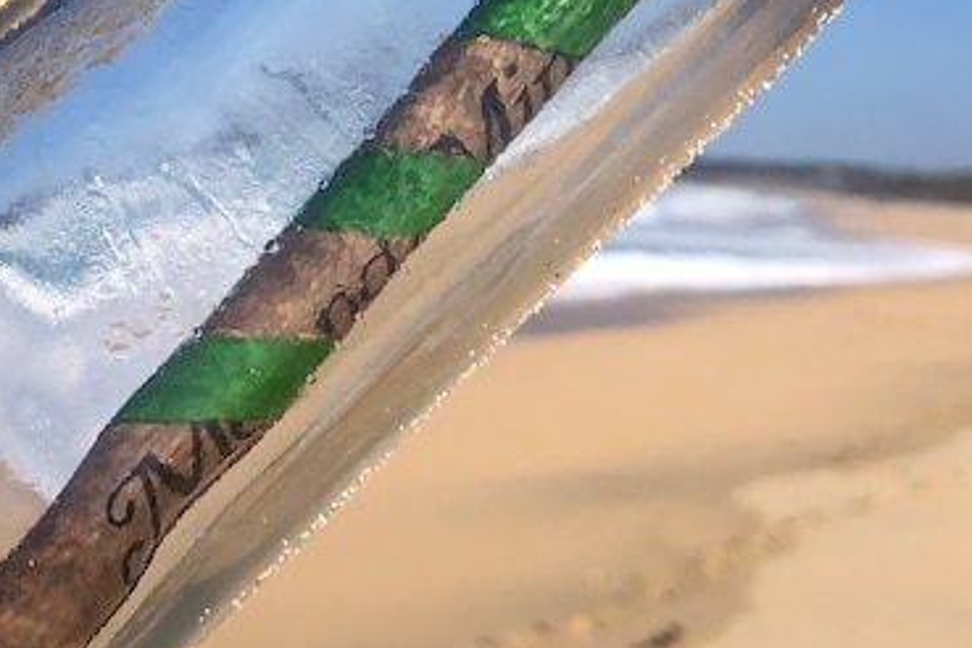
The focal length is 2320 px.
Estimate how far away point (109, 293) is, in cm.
31.2
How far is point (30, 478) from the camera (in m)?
0.302
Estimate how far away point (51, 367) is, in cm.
31.1
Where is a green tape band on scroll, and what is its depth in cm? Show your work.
Location: (227, 380)
Opposite edges: (117, 414), (335, 346)
Apparent span = √((335 − 117)² + (414 − 346)²) = 228 px
True span ≈ 2.9 cm
Distance = focal length × true span / apparent span = 2320 × 2.9 / 228 = 29.5 cm
